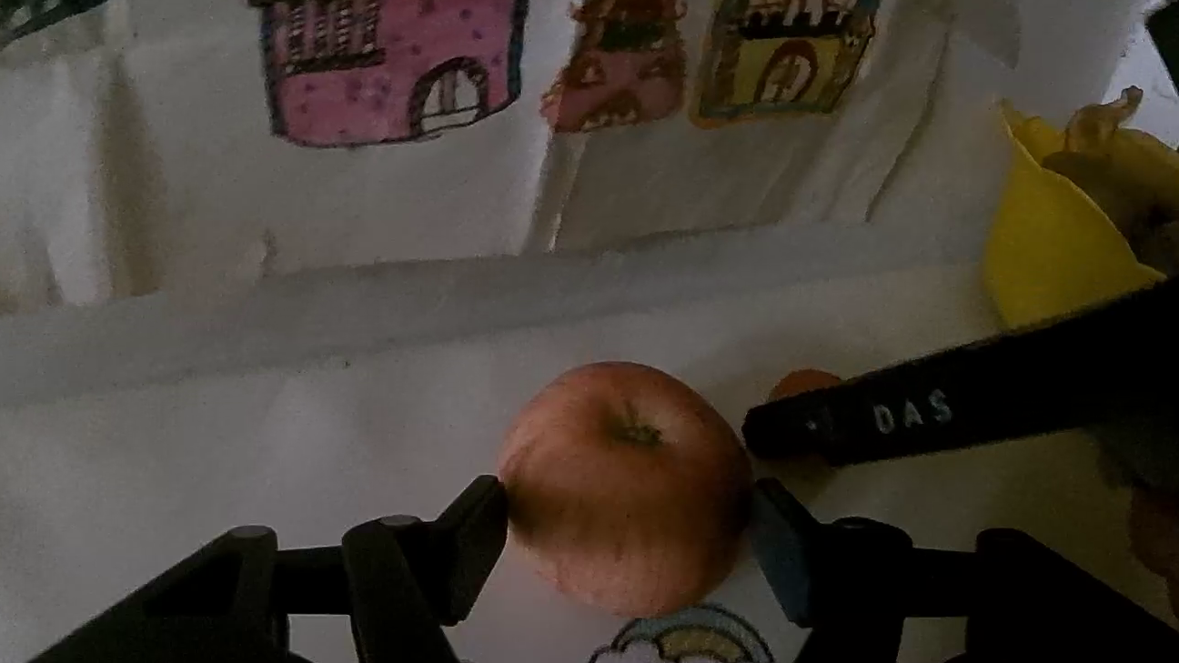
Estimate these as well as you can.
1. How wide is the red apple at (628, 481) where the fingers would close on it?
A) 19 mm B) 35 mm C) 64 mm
C
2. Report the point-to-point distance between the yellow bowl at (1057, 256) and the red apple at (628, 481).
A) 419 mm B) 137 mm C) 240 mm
C
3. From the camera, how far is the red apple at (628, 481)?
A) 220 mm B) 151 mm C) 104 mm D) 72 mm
B
